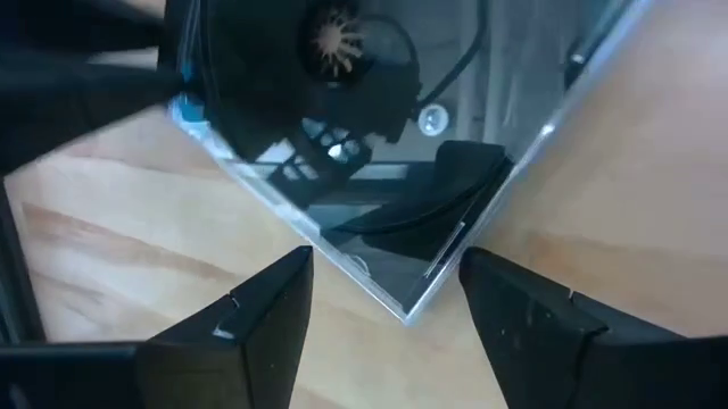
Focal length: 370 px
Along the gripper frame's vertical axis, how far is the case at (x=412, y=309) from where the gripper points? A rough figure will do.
down by 2 centimeters
